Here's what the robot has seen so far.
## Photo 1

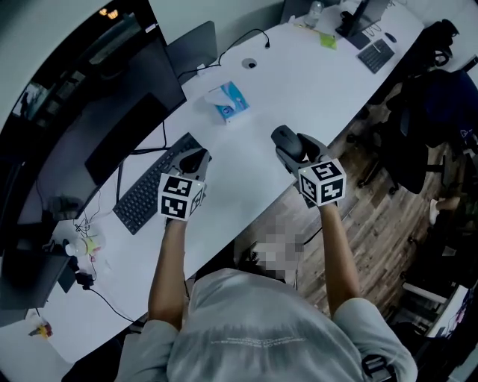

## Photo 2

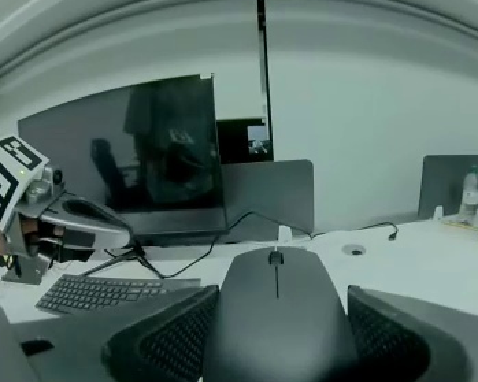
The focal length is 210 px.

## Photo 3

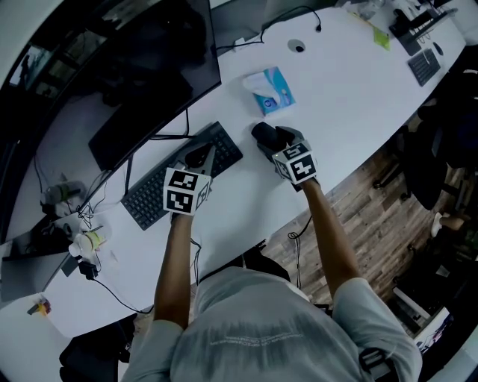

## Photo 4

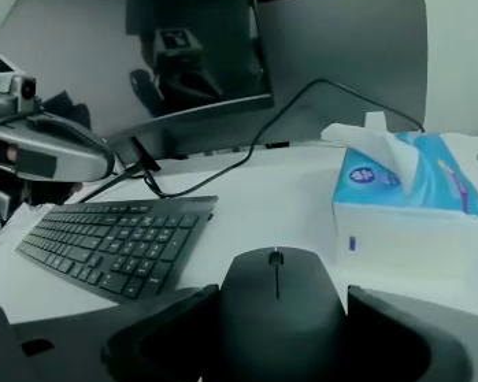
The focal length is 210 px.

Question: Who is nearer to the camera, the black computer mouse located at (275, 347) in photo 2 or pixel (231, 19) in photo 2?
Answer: Going with the black computer mouse located at (275, 347) in photo 2.

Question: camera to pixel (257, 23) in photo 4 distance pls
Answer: I'd say 17.8 centimetres.

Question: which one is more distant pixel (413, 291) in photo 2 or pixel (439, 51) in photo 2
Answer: Farther: pixel (439, 51) in photo 2

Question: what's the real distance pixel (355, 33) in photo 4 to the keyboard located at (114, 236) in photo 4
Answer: They're about 42.2 centimetres apart.

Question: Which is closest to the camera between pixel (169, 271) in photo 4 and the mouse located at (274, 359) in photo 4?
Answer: The mouse located at (274, 359) in photo 4 is closest.

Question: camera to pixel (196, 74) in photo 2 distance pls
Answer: I'd say 40.8 centimetres.

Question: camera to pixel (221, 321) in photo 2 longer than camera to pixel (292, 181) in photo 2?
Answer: no

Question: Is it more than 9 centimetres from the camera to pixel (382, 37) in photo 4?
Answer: yes

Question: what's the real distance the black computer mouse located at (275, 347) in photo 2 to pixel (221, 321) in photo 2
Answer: About 2.7 centimetres, straight-line.

